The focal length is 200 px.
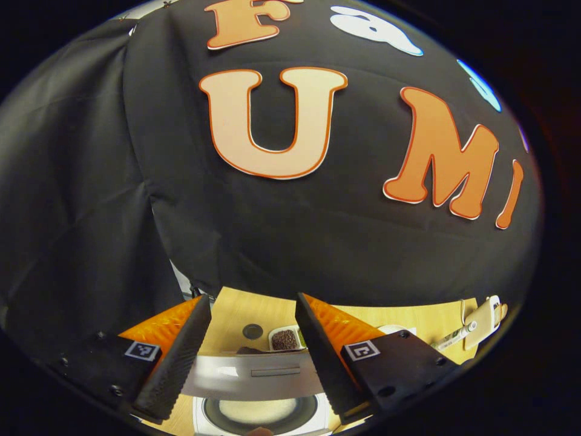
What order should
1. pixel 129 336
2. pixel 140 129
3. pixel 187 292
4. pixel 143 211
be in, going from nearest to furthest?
pixel 129 336, pixel 140 129, pixel 143 211, pixel 187 292

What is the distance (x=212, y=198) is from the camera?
0.545m

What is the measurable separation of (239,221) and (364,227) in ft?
1.131

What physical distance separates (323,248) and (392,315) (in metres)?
0.375

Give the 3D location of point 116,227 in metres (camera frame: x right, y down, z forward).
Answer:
(-0.528, 0.033, 0.418)

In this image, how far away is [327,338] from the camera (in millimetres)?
86

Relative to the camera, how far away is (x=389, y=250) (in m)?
0.450

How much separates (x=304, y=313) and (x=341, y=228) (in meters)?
0.361

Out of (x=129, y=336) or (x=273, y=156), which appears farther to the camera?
(x=273, y=156)

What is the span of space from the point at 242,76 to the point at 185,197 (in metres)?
0.464

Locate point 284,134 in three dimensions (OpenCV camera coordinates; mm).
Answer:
(-6, -202, 382)

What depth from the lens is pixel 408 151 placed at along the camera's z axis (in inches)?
12.65

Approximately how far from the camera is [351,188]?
0.404 m

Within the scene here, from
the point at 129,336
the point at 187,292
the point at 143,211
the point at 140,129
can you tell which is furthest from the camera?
the point at 187,292

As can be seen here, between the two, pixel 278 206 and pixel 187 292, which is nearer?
pixel 278 206

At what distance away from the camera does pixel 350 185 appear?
0.402m

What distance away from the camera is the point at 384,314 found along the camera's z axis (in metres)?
0.513

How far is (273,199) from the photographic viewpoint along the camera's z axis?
1.577 feet

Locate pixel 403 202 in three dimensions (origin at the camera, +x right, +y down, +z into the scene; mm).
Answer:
(256, -38, 381)

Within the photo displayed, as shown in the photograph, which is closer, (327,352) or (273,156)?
(327,352)

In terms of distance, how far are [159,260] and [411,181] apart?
0.902 m

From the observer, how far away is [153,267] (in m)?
0.613

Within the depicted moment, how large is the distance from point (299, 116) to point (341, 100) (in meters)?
0.096
